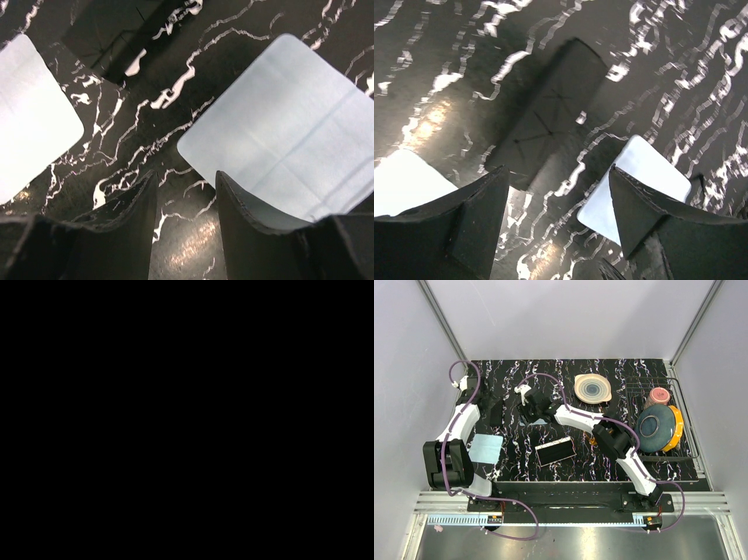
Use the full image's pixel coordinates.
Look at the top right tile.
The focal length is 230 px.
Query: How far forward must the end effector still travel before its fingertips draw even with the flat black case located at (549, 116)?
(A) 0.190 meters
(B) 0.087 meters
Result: (B)
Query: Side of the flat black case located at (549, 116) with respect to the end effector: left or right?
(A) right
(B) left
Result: (B)
